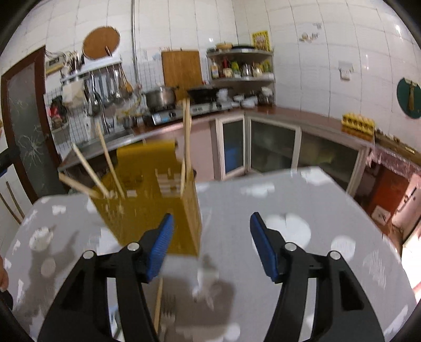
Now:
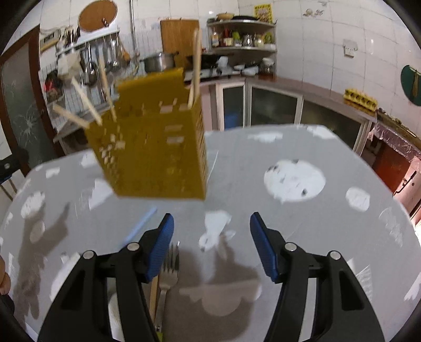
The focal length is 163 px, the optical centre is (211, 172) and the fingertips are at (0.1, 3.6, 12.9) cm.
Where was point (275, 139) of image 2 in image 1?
[267, 191]
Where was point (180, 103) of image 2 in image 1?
[174, 173]
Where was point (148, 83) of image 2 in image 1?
[146, 153]
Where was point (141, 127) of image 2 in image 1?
[140, 206]
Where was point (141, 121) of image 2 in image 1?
[140, 203]
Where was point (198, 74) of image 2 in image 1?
[188, 146]
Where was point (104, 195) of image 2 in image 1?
[110, 244]
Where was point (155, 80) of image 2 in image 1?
[152, 150]
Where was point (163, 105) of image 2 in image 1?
[159, 173]
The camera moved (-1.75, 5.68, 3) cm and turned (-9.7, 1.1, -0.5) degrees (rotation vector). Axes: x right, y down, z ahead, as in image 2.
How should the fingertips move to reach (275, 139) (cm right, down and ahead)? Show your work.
In image 1: (267, 191)
Lens distortion: too large to triangulate
Depth by eye ≈ 33.1 cm
Right of the camera ≈ 14.1 cm
Down from the camera ≈ -7.4 cm
From the fingertips = (right, down, depth) - fingertips = (14.1, -7.4, 33.1) - (0.1, 3.6, 12.9) = (14.0, -11.0, 20.2) cm
If I closed now, would that point be between the fingertips? no
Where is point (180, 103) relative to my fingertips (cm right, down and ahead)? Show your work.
In image 1: (174, 173)
Lens distortion: too large to triangulate
Depth by eye ≈ 21.4 cm
Right of the camera ≈ -4.4 cm
Down from the camera ≈ -9.9 cm
From the fingertips = (right, down, depth) - fingertips = (-4.4, -9.9, 21.4) - (0.1, 3.6, 12.9) = (-4.5, -13.5, 8.5) cm
If I closed now, would that point be between the fingertips? no
